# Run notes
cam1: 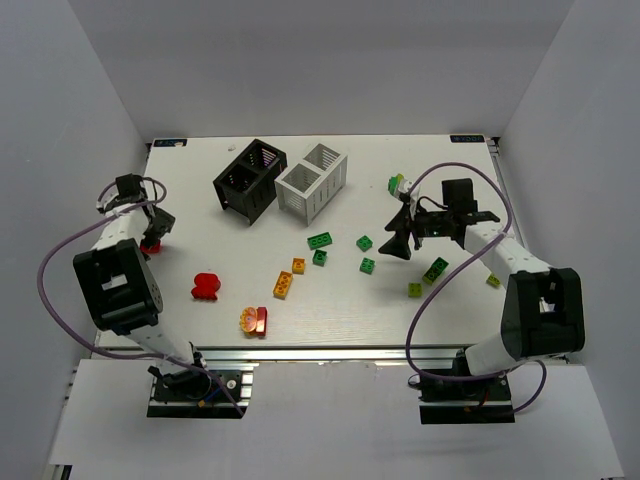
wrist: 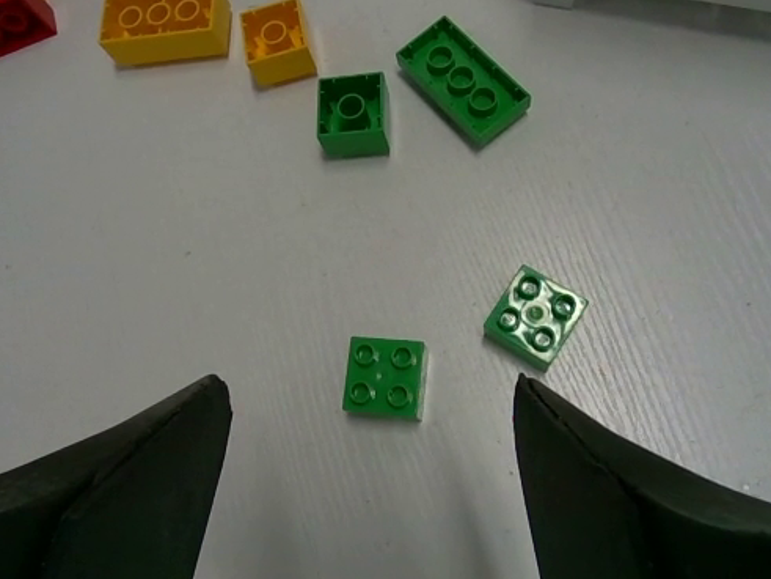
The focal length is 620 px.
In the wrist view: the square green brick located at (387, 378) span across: 3 cm
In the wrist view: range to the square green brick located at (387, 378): 26 cm
